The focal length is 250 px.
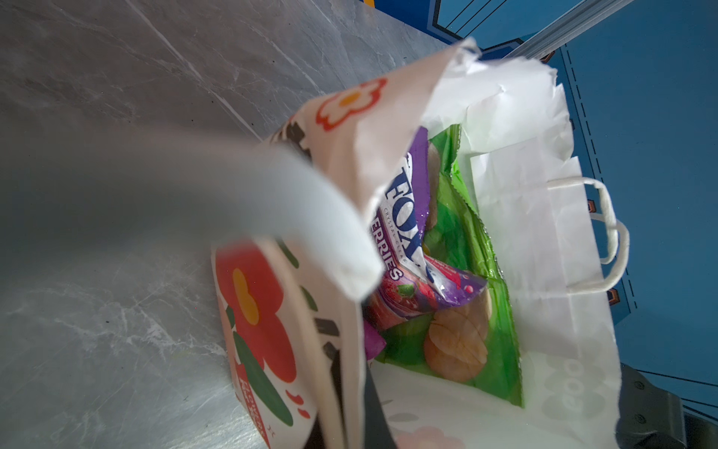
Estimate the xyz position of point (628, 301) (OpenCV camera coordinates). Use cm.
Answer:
(62.7, 17.1, 56.5)

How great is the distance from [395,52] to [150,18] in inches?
15.67

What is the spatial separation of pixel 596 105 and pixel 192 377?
0.91 meters

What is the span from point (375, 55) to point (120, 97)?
0.39m

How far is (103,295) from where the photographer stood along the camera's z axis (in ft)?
0.74

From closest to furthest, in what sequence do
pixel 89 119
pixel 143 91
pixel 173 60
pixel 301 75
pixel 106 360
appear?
pixel 106 360, pixel 89 119, pixel 143 91, pixel 173 60, pixel 301 75

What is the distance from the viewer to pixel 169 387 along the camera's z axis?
23.8 cm

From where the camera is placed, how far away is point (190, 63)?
0.30m

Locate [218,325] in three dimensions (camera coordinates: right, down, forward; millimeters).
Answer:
(-140, 104, 266)

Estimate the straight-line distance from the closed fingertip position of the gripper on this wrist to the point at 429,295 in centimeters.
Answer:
7.5

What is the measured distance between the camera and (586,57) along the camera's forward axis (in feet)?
1.98

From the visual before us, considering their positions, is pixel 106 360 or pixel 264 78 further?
pixel 264 78

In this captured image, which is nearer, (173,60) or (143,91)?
(143,91)

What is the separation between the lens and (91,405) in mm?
209

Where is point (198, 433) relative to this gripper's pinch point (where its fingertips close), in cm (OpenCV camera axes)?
(-14.7, 14.1, 14.8)

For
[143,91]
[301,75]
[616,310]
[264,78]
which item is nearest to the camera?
[143,91]

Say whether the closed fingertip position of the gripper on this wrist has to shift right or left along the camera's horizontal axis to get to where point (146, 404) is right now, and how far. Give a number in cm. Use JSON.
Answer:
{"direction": "left", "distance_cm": 18.4}

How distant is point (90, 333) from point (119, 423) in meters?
0.08

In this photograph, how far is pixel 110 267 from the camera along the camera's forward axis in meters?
0.23

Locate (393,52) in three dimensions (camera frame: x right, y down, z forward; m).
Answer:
(0.086, -0.312, 0.500)

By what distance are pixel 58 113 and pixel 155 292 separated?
176 mm

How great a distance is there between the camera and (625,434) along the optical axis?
0.21 metres

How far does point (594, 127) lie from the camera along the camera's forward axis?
596 mm

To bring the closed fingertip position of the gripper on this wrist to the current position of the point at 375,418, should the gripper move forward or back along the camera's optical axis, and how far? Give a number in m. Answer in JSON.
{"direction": "back", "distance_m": 0.031}

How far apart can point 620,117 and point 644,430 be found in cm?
62.8

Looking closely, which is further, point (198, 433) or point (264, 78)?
point (264, 78)

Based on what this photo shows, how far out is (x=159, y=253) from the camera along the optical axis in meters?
0.25
